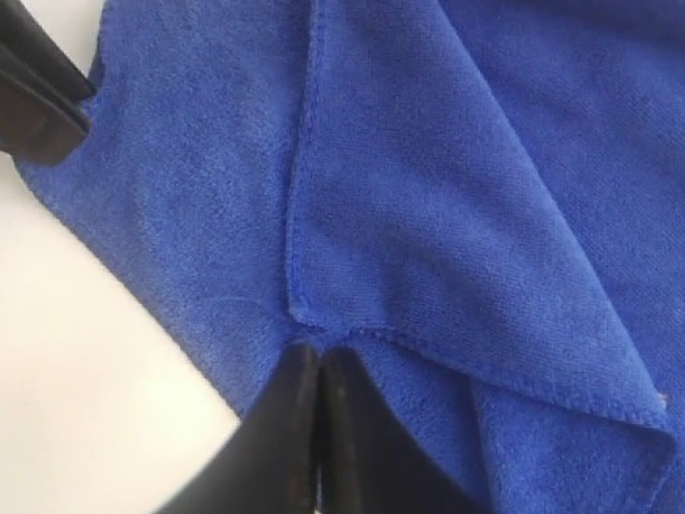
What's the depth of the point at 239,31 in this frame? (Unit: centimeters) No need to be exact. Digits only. 24
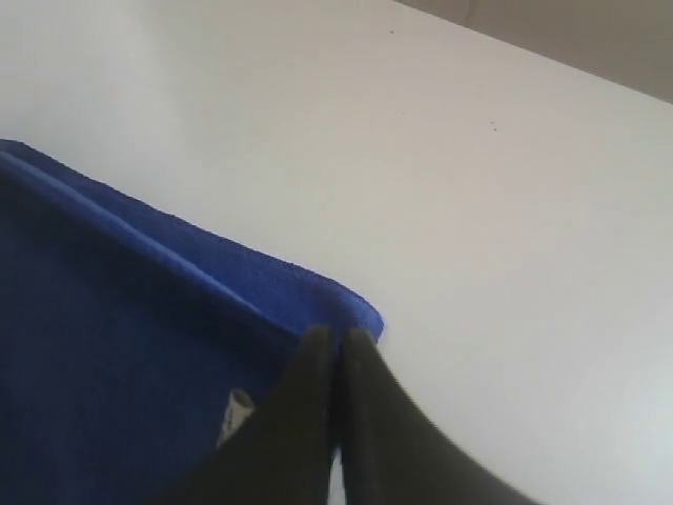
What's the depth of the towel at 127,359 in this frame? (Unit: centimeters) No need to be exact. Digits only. 24
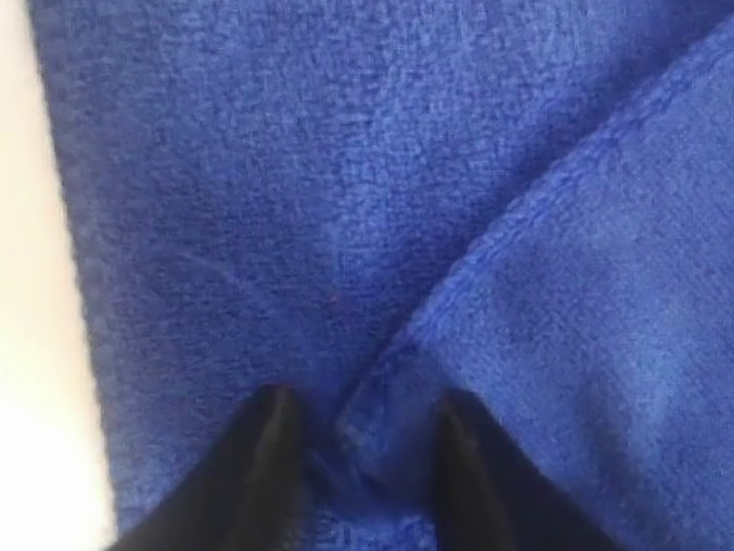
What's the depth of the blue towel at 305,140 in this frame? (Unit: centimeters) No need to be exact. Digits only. 12
